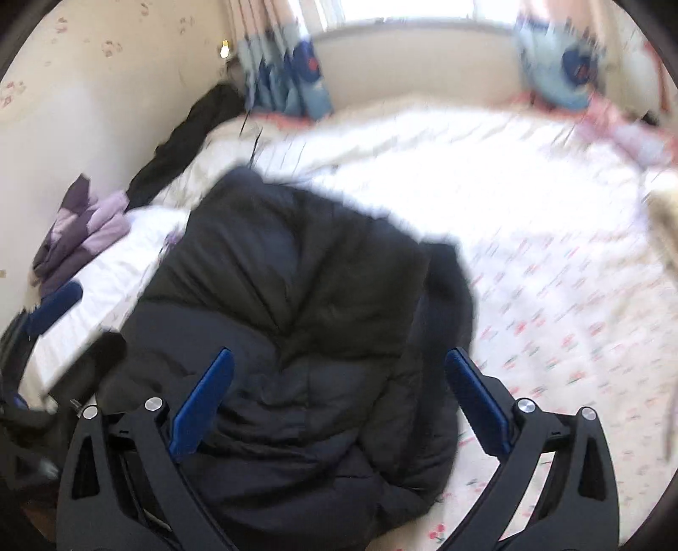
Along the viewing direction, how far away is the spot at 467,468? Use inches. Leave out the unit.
6.3
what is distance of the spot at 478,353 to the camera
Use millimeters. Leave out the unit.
247
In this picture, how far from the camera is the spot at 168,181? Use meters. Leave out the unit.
0.749
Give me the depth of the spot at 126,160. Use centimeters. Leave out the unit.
68.9
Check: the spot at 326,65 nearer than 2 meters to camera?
Yes
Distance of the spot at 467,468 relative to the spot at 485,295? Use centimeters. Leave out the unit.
21.1
